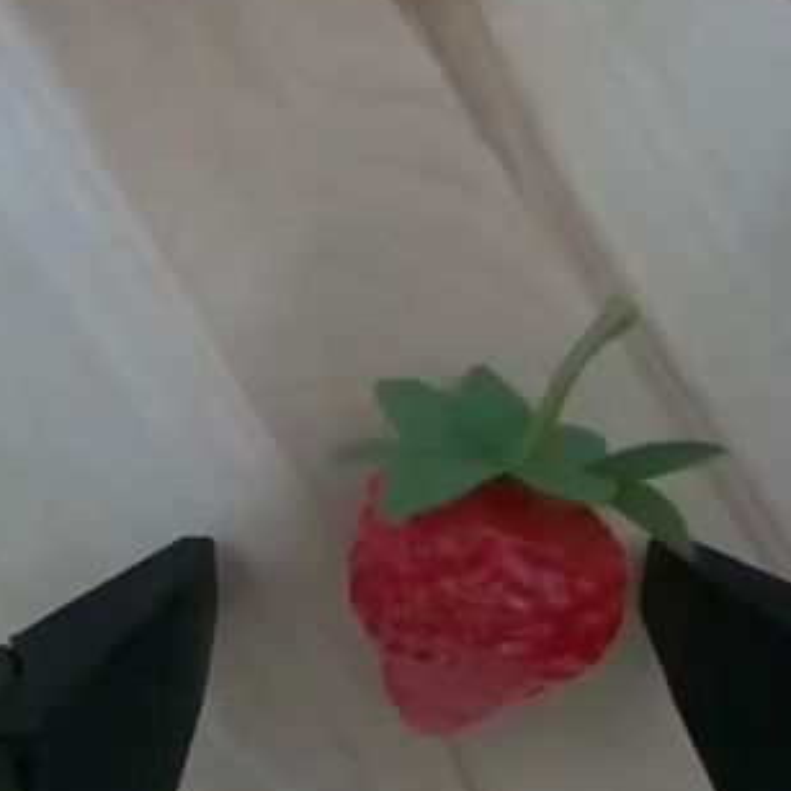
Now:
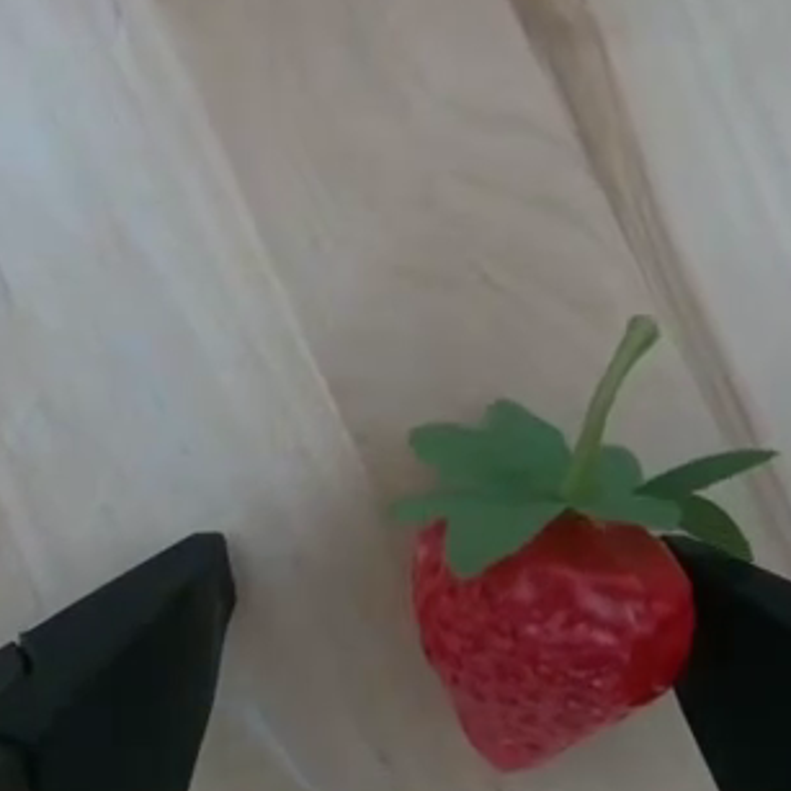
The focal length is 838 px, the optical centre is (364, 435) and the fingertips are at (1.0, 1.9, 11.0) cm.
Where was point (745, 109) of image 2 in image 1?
[631, 45]
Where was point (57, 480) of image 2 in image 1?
out of view
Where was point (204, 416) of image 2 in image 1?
[126, 437]
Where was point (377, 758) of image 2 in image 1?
[339, 748]
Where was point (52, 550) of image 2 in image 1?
out of view
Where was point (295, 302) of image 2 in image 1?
[201, 314]
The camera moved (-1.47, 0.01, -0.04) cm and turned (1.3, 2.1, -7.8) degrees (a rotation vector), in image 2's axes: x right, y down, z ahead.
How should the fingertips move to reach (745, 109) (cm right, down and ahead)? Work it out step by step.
Match in image 1: (631, 45)
Lens distortion: small
Without the rotation = (631, 45) rotated by (-1.3, -2.1, 7.8) degrees = (643, 109)
Parallax in x = 643 − 745 = -102 px
Pixels from centre = 643 − 364 = 279 px
Depth = (focal length × move right − pixels from centre × move ahead) ÷ parallax = (838 × (-1.47) − 279 × (-0.04)) ÷ (-102) = (-1231.86 − (-11.16)) ÷ (-102) = -1220.7 ÷ (-102) = 12.0 cm
Right of the camera = (x − centre x) × depth ÷ focal length = (745 − 364) × 12.0 ÷ 838 = 5.5 cm
Down from the camera = (y − centre y) × depth ÷ focal length = (109 − 435) × 12.0 ÷ 838 = -4.7 cm
From the fingertips = (right, down, depth) − fingertips = (5.5, -4.7, 12.0) − (1.0, 1.9, 11.0) = (4.5, -6.6, 1.0) cm
Between the fingers? no
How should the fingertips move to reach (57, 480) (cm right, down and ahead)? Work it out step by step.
Match in image 1: out of view, so can't triangulate
Depth ≈ 11.0 cm
Right of the camera = (x − centre x) × depth ÷ focal length = (57 − 364) × 11.0 ÷ 838 = -4.0 cm
Down from the camera = (y − centre y) × depth ÷ focal length = (480 − 435) × 11.0 ÷ 838 = 0.6 cm
From the fingertips = (right, down, depth) − fingertips = (-4.0, 0.6, 11.0) − (1.0, 1.9, 11.0) = (-5.0, -1.3, 0.0) cm
Between the fingers? no
